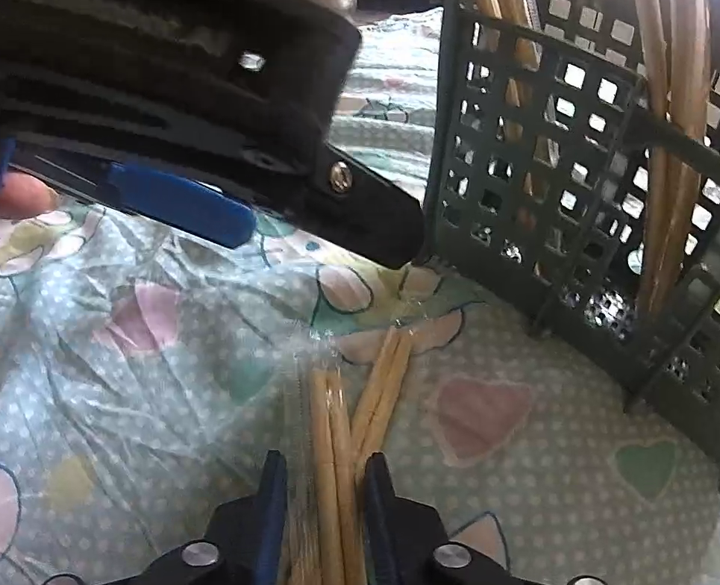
What's the depth of the spot at pixel (86, 542) in this frame?
Options: 0.10 m | 0.03 m | 0.04 m | 0.07 m
0.10 m
Give me the depth of the basket at (591, 163).
Options: 0.07 m | 0.13 m
0.13 m
In three-dimensional space, how far apart are the spot at pixel (566, 374) and the basket at (591, 163)?
Options: 0.37 m | 0.17 m | 0.04 m | 0.08 m
0.08 m
Say which is nearer to the lens: the spot at pixel (204, 501) or the spot at pixel (49, 354).
Options: the spot at pixel (49, 354) | the spot at pixel (204, 501)
the spot at pixel (204, 501)
How far does the spot at pixel (129, 383) lie from the point of view of this shot?
Options: 0.09 m | 0.14 m
0.14 m
